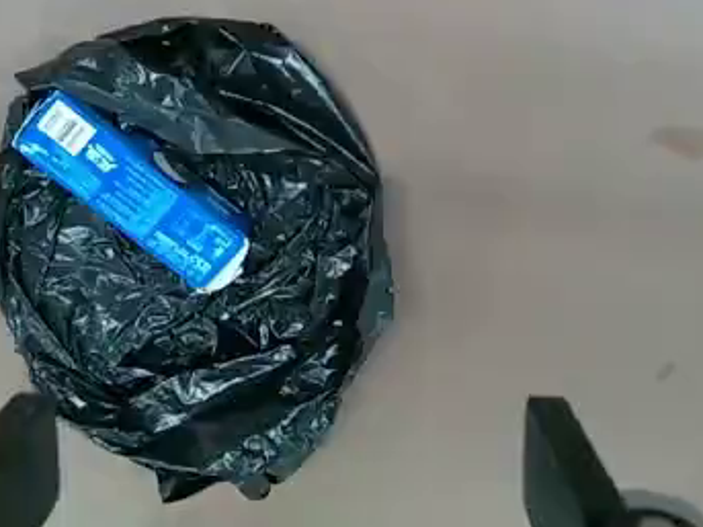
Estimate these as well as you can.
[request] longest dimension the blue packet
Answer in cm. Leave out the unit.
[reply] 19
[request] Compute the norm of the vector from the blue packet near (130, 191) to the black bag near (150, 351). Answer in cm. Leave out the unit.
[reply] 16
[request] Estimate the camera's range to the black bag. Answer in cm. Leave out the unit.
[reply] 66
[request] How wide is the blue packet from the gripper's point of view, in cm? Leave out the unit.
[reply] 6
